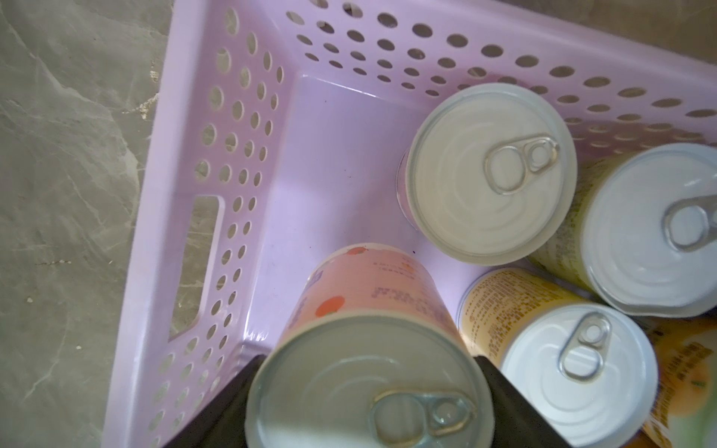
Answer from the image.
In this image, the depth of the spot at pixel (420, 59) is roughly 0.121 metres.
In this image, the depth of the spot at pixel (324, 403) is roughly 0.075 metres.
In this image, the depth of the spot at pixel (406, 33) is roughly 0.105 metres.
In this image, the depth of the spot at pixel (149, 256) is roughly 0.105 metres.
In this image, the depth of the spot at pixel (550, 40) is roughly 0.090 metres.
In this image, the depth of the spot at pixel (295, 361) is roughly 0.073 metres.
